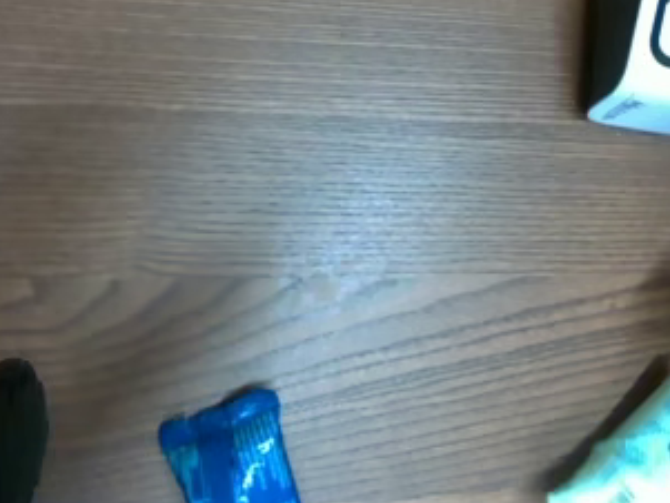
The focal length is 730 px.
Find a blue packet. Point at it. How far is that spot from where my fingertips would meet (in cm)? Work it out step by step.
Where the fingertips would meet: pixel (409, 402), depth ≈ 9.5 cm
Blue packet: pixel (221, 446), depth ≈ 35.6 cm
Forward = object depth - fingertip depth = 35.6 - 9.5 = 26.1 cm
Right of the fingertips ≈ -9.6 cm
Down from the fingertips ≈ 11.4 cm
Straight-line distance = sqrt(forward^2 + right^2 + down^2) = sqrt(26.1^2 + (-9.6)^2 + 11.4^2) = 30.1 cm
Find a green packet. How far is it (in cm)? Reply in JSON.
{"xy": [631, 499], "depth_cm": 39.5}
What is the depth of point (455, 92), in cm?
43.9
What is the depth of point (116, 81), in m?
0.39
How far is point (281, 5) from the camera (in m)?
0.42
